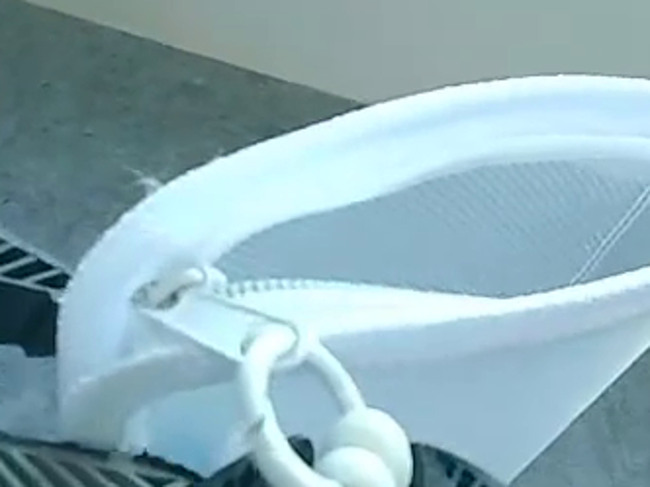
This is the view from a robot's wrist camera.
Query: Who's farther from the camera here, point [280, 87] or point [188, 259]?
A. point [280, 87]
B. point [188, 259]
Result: A
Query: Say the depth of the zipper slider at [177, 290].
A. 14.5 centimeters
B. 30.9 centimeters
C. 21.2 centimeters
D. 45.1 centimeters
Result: A
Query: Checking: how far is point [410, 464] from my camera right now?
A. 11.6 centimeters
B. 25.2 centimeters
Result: A
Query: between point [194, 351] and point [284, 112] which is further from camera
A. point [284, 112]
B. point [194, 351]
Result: A
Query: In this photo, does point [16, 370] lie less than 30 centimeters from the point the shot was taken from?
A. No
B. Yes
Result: A
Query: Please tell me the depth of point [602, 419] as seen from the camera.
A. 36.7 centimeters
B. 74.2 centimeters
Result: A
